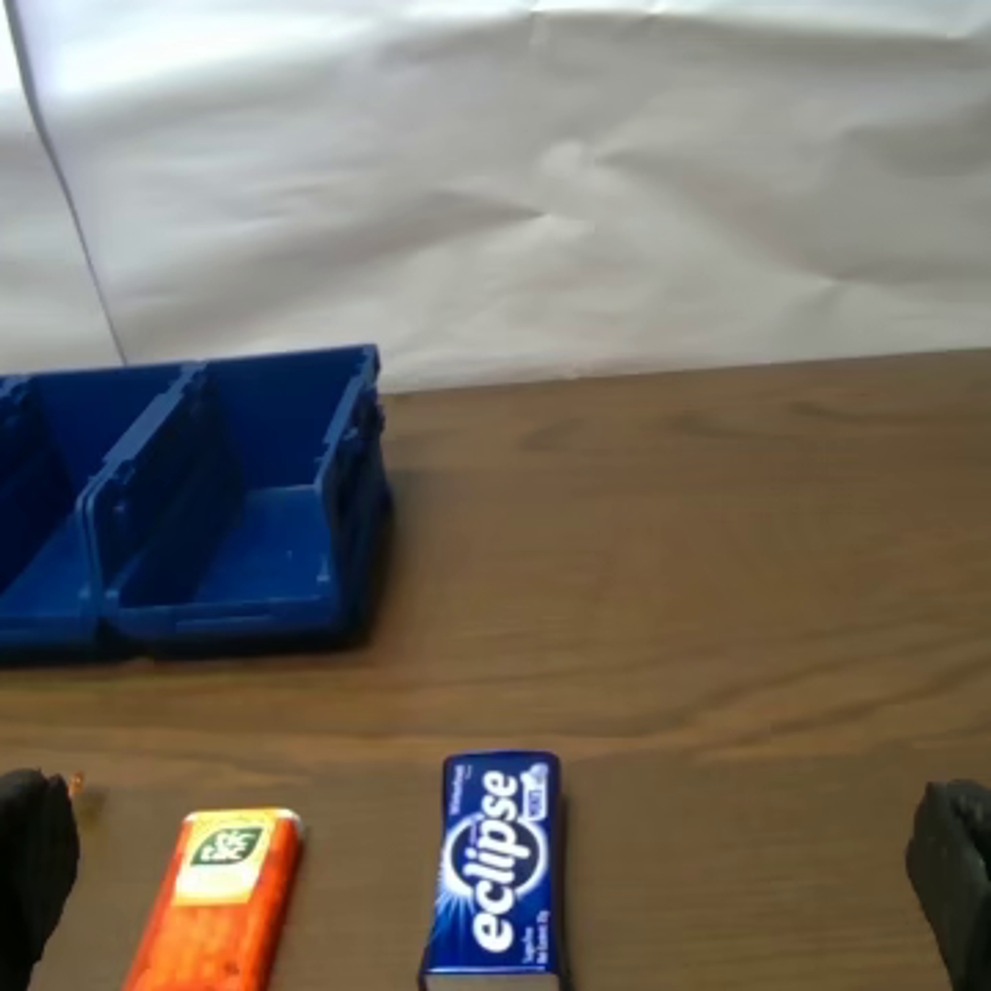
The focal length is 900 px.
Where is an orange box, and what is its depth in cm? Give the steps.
Location: (210, 940)
Edges: (161, 888), (281, 919)
Apparent size = √((281 - 161)² + (919 - 888)²) = 124 px
True size ≈ 3.9 cm
Depth = focal length · true size / apparent size = 900 · 3.9 / 124 = 28.3 cm
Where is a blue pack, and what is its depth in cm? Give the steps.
Location: (496, 907)
Edges: (439, 871), (560, 869)
Apparent size = √((560 - 439)² + (871 - 869)²) = 121 px
True size ≈ 3.5 cm
Depth = focal length · true size / apparent size = 900 · 3.5 / 121 = 26.0 cm
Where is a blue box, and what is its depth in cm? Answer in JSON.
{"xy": [111, 507], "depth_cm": 37.7}
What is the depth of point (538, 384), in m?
0.62
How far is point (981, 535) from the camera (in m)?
0.43
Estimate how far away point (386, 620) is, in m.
0.41
